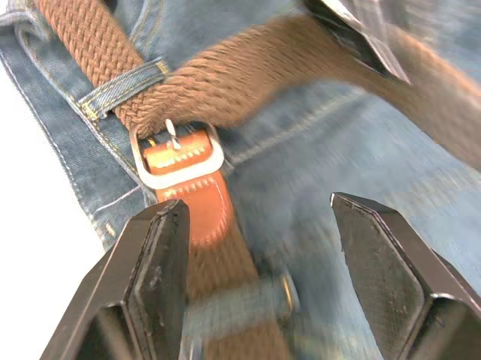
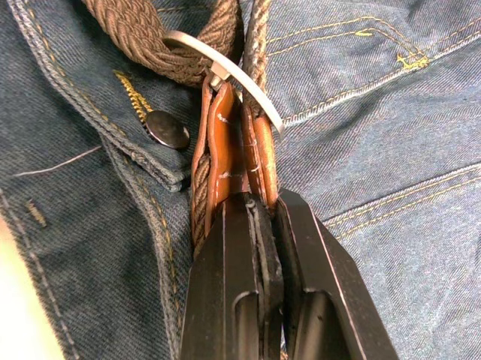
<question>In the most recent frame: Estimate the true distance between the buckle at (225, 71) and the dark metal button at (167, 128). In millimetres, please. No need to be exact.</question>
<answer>27 millimetres.</answer>
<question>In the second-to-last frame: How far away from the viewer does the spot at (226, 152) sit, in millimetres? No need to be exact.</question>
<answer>141 millimetres.</answer>
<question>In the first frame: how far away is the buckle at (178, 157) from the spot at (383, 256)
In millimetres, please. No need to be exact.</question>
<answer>87 millimetres.</answer>
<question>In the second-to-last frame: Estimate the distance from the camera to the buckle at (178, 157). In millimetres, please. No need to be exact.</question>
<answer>125 millimetres.</answer>
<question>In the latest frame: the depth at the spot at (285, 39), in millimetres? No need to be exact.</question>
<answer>124 millimetres.</answer>
